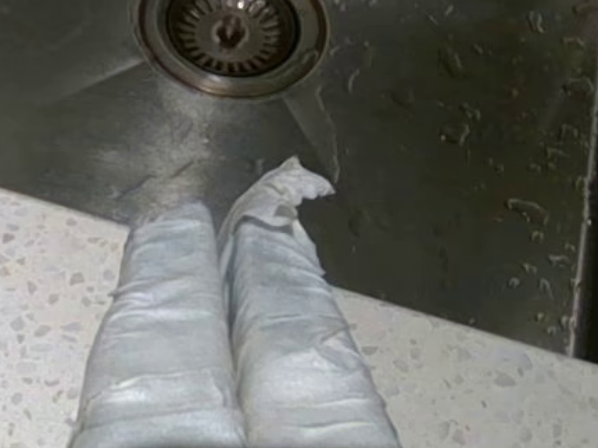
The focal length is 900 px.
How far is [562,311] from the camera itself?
557 millimetres

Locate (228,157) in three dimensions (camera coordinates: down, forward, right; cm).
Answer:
(-4.1, 56.2, -4.6)

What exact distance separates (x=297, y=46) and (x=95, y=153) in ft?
0.523

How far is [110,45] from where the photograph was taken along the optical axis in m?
0.588

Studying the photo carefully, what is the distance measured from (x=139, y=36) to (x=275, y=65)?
9.2cm

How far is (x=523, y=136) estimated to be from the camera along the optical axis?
612 mm

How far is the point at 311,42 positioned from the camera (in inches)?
24.35

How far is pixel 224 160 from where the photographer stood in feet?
1.839

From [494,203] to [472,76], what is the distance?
0.096 meters

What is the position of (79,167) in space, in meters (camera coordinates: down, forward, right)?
(-0.035, 0.538, -0.135)

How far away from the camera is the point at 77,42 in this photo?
0.584m

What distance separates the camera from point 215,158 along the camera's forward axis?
560mm

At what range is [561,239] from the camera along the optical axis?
0.580 meters

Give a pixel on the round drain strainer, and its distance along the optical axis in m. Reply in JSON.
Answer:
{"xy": [231, 22], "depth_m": 0.614}
